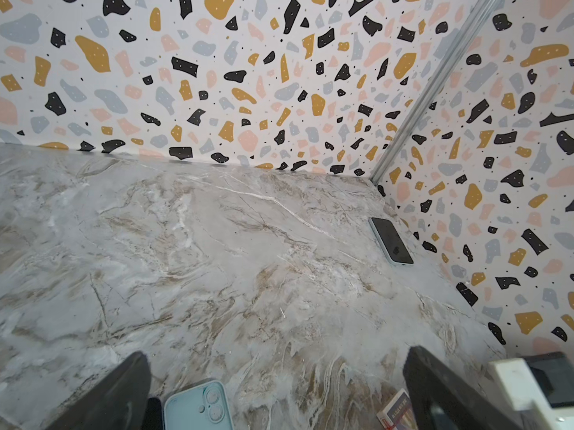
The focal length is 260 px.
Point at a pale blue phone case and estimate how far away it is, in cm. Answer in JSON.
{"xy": [196, 410], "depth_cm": 32.7}
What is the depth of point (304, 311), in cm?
47.3
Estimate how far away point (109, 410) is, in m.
0.071
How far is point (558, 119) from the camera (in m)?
0.560
